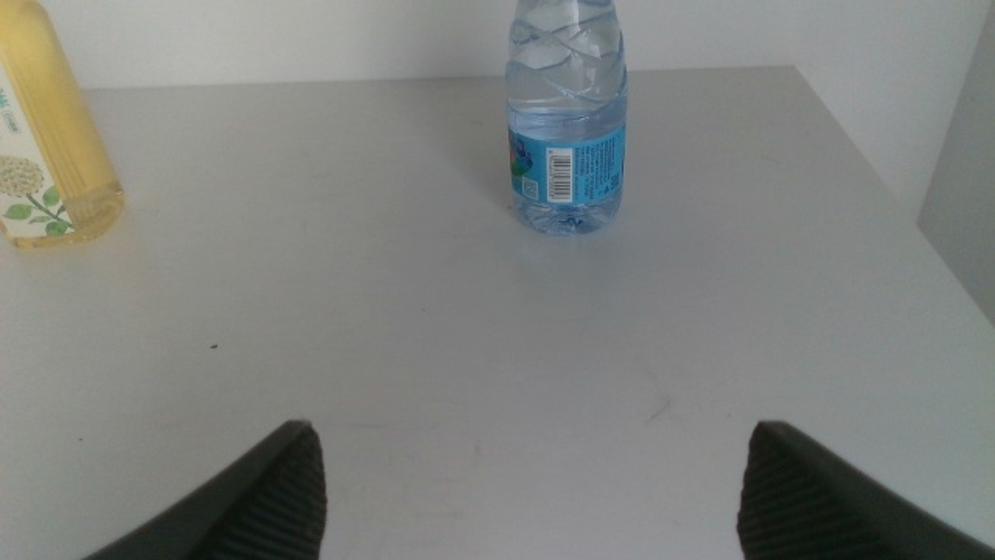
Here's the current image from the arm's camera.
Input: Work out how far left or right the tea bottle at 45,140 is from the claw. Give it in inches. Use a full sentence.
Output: Lining my fingers up with the tea bottle at 45,140 takes a sideways move of 10.3in to the left.
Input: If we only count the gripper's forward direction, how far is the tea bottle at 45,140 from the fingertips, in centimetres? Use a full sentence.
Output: To be level with the tea bottle at 45,140, the gripper must still advance 29.6cm.
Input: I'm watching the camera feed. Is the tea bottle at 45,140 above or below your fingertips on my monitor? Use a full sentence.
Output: The tea bottle at 45,140 appears above the fingertips in the photo.
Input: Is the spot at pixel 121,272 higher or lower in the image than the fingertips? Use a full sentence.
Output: The spot at pixel 121,272 is higher in the image.
